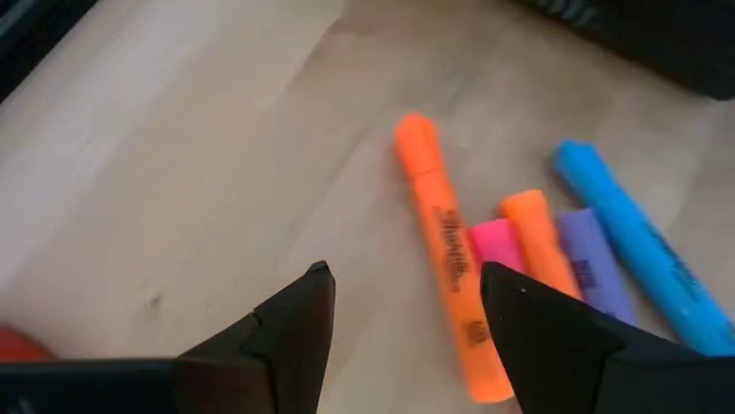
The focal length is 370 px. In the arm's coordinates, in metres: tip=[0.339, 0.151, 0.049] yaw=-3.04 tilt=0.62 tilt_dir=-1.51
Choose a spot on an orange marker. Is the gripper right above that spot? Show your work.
Orange marker: pixel (442, 240)
Going straight down, the gripper lands at: (391, 288)
Error right in the image ≈ 0.019 m
Error up in the image ≈ 0.017 m
Image right, in the arm's axes = (cos(yaw), sin(yaw)) = (cos(-3.04), sin(-3.04)) = (-0.995, -0.101)
Image up, in the arm's axes = (-sin(yaw), cos(yaw)) = (0.101, -0.995)
Move = error right × image right + error up × image up = 0.019 × (-0.995, -0.101) + 0.017 × (0.101, -0.995) = (-0.017, -0.019) m
New position = tip + move = (0.339, 0.151) + (-0.017, -0.019) = (0.322, 0.132) m
Distance to move = √((-0.017)² + (-0.019)²) = 0.025 m
Lined up (within 0.02 m)? 0.025 ≥ 0.02, so no
